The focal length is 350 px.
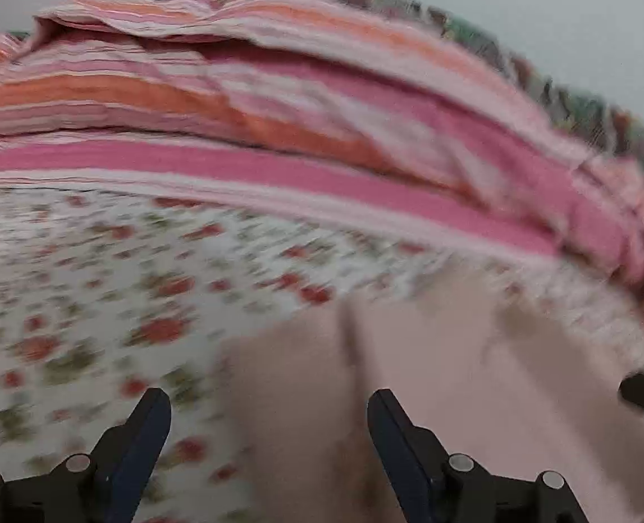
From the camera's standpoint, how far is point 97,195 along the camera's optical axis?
0.874 ft

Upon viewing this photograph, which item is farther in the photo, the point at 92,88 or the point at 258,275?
the point at 92,88

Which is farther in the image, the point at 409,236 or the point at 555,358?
the point at 409,236

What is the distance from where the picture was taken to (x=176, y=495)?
10.1 centimetres

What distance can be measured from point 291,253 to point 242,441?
0.16m

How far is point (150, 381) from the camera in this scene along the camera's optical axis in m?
0.14

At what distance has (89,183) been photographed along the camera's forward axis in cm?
27.2

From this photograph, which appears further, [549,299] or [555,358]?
[549,299]

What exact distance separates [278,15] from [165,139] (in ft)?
0.63

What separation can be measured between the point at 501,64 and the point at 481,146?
0.23 metres

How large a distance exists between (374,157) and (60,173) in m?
0.34

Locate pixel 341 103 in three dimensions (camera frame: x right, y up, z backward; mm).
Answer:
(25, 168, -339)

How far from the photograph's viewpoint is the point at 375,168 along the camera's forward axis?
393mm

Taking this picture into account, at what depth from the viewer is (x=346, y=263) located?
0.28 meters

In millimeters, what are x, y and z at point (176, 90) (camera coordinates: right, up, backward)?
(-145, 187, -310)

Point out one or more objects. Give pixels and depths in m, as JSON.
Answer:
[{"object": "floral sheet", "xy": [22, 320], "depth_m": 0.140}, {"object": "sweater", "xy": [471, 376], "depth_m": 0.194}]

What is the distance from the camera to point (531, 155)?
37.8 centimetres

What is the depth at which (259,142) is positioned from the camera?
1.190 feet
